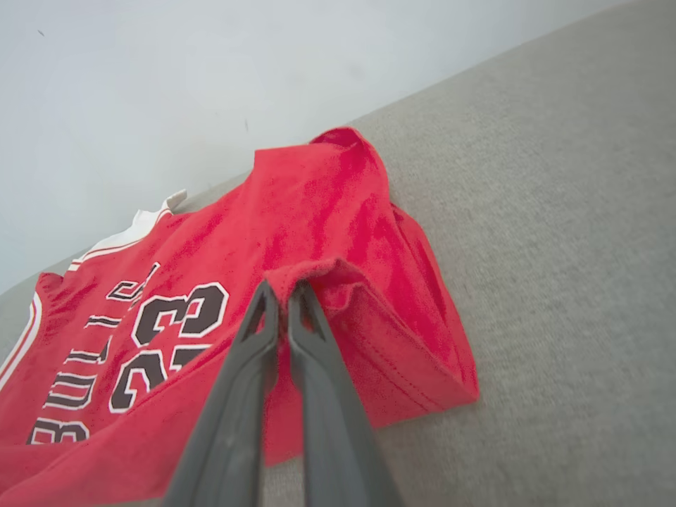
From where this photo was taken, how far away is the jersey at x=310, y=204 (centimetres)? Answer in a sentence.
The jersey at x=310, y=204 sits about 23.8 cm away.

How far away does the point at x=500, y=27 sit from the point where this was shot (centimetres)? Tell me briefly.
Close to 49.2 cm.

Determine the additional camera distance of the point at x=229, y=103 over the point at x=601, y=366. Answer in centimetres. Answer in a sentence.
I'd say 38.5 cm.

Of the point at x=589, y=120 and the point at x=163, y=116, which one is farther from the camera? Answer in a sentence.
The point at x=163, y=116 is the more distant one.

